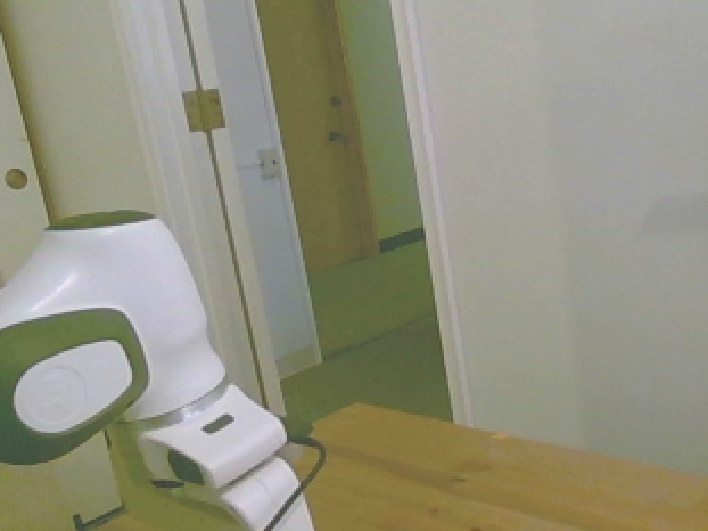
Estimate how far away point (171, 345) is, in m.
0.587
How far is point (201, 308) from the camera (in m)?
0.611
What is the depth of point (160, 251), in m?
0.581
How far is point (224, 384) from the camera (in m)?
0.626
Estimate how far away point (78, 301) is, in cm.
54.2
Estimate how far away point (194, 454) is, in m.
0.578
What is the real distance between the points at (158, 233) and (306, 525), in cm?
21.8
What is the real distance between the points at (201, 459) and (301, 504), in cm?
7.5
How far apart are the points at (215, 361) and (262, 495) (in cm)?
10.2
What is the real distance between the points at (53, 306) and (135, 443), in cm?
11.6
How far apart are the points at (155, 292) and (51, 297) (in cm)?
6.3
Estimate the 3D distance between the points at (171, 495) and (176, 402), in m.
0.102
